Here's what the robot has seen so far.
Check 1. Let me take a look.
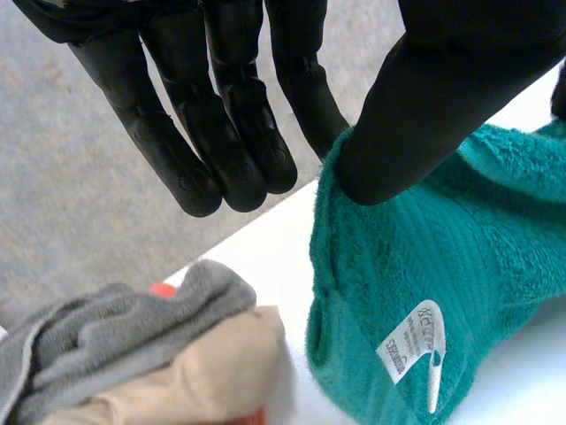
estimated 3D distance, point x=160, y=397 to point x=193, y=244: 48 cm
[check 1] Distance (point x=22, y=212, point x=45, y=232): 5 cm
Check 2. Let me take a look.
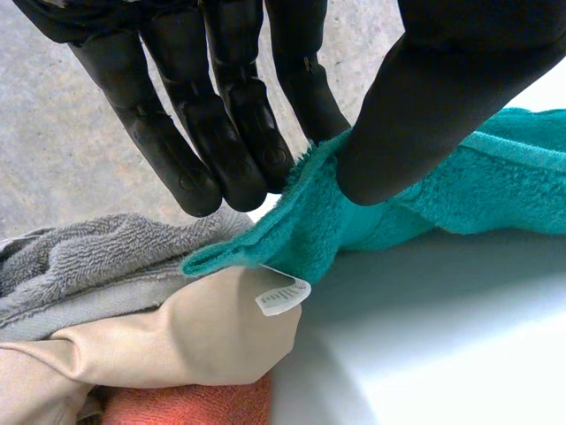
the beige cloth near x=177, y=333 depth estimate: 20 cm
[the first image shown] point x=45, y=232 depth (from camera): 60 cm
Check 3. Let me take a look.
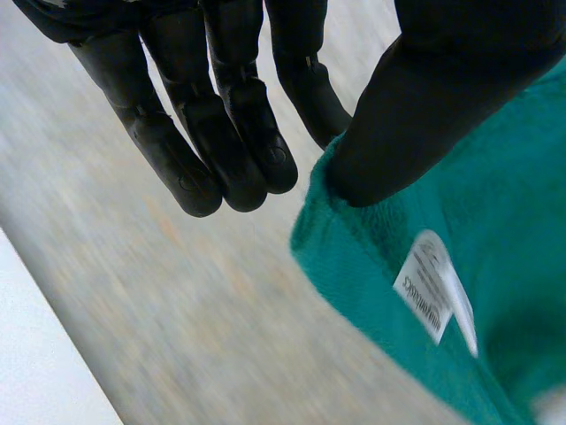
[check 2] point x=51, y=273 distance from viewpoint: 20 cm
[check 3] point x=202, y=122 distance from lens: 12 cm
